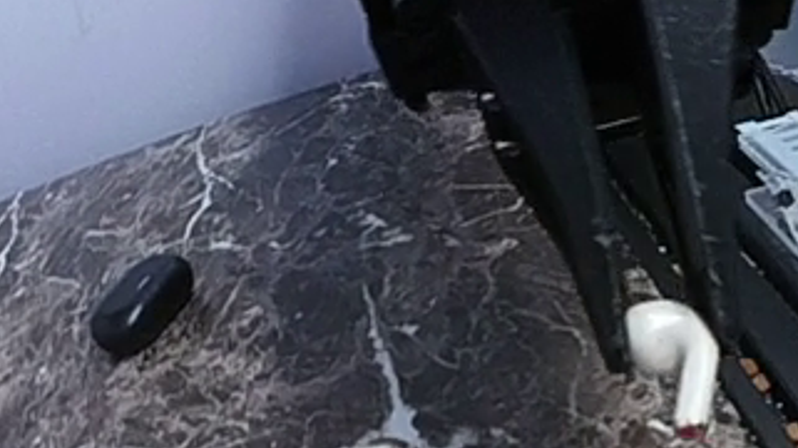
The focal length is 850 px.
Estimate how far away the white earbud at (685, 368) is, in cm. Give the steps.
Real span ~ 2.4 cm
Endpoints: (644, 302), (710, 408)
Span in the image = sqrt((710 - 644)**2 + (408 - 302)**2) = 125 px
Depth = focal length * real span / span in the image = 850 * 2.4 / 125 = 16.3 cm
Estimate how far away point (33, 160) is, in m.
0.688
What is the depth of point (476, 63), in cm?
16.3
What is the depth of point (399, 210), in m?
0.443
